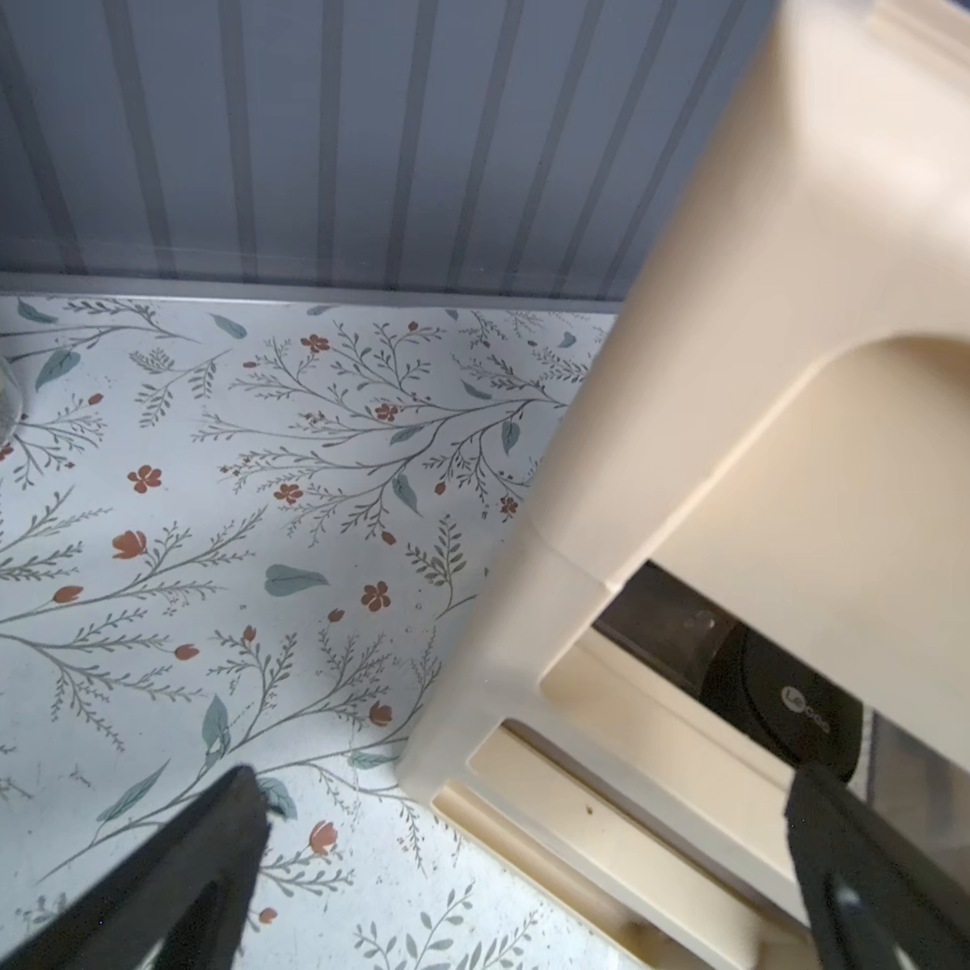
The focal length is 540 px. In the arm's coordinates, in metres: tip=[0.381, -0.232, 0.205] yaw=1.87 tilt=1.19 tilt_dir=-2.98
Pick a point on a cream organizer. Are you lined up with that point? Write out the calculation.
Cream organizer: at (937, 412)
Where the gripper would land if lowered vertically: (382, 901)
Error right in the picture ≈ 0.033 m
Error up in the picture ≈ 0.030 m
Picture right, in the arm's axes = (cos(yaw), sin(yaw)) = (cos(1.87), sin(1.87)) = (-0.295, 0.956)
Picture up, in the arm's axes = (-sin(yaw), cos(yaw)) = (-0.956, -0.295)
Move = error right * picture right + error up * picture up = 0.033 * (-0.295, 0.956) + 0.030 * (-0.956, -0.295) = (-0.038, 0.023) m
New position = tip + move = (0.381, -0.232) + (-0.038, 0.023) = (0.343, -0.209) m
Length of the move = sqrt((-0.038)^2 + 0.023^2) = 0.044 m
Lined up (within 0.02 m)? 0.044 >= 0.02, so no
